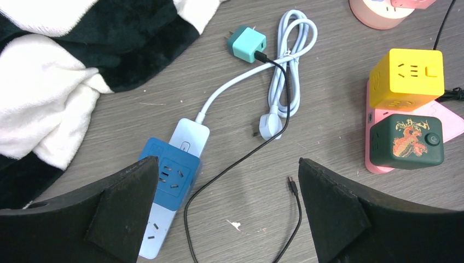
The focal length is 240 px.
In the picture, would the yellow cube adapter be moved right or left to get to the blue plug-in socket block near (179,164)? Left.
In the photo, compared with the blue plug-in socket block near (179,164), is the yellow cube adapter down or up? Up.
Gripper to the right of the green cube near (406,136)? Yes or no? No.
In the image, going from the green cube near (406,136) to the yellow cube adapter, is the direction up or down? Up.
